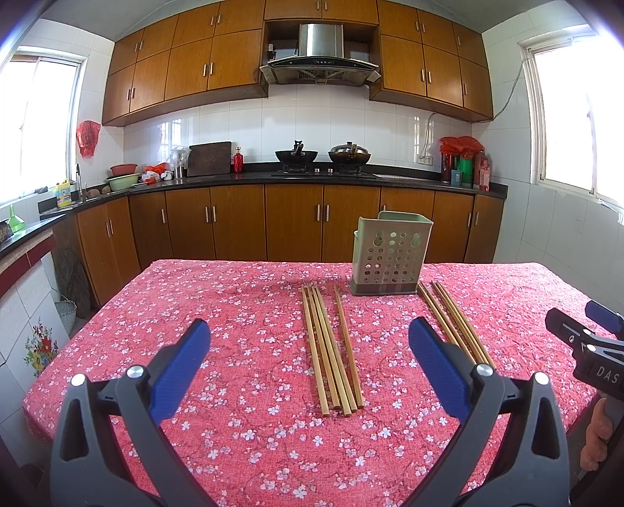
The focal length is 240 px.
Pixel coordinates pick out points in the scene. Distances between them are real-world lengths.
As the crow flies, the spot at x=126, y=162 to the spot at x=218, y=239 is 1.62 m.
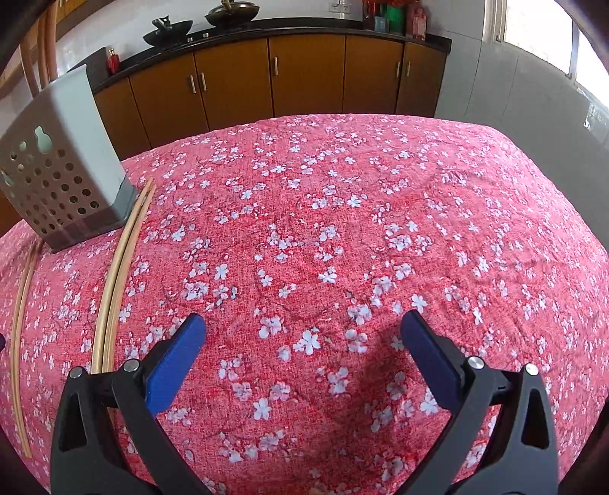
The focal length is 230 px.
As the crow flies, the spot at x=223, y=432 to the spot at x=273, y=277 is 0.09 m.
